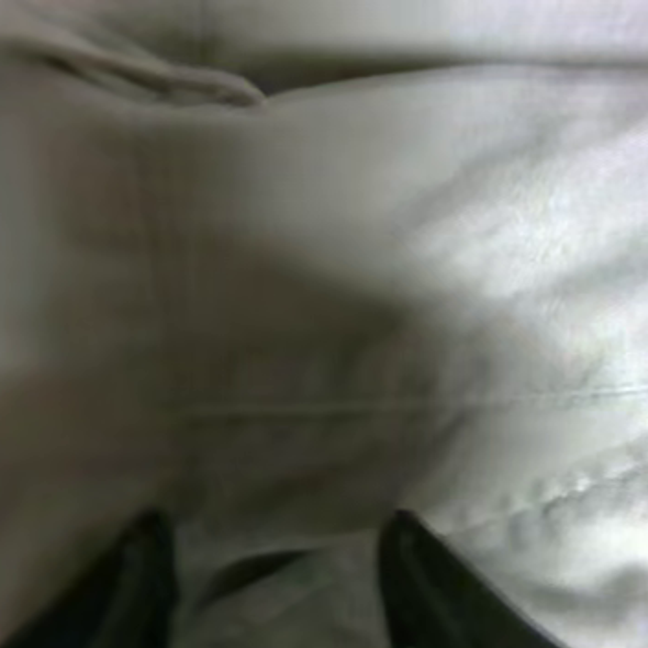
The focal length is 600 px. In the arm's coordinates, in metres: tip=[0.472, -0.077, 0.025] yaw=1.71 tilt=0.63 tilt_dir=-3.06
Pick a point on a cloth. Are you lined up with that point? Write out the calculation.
Cloth: pixel (369, 257)
Spot straight below the gripper: (265, 511)
Error right in the picture: about 0.023 m
Error up in the picture: about 0.058 m
Picture right, in the arm's axes = (cos(yaw), sin(yaw)) = (cos(1.71), sin(1.71)) = (-0.139, 0.990)
Picture up, in the arm's axes = (-sin(yaw), cos(yaw)) = (-0.990, -0.139)
Move = error right * picture right + error up * picture up = 0.023 * (-0.139, 0.990) + 0.058 * (-0.990, -0.139) = (-0.061, 0.015) m
Goal = tip + move = (0.472, -0.077) + (-0.061, 0.015) = (0.411, -0.062) m
Distance to move = sqrt((-0.061)^2 + 0.015^2) = 0.063 m
Lined up (within 0.02 m)? 0.063 >= 0.02, so no
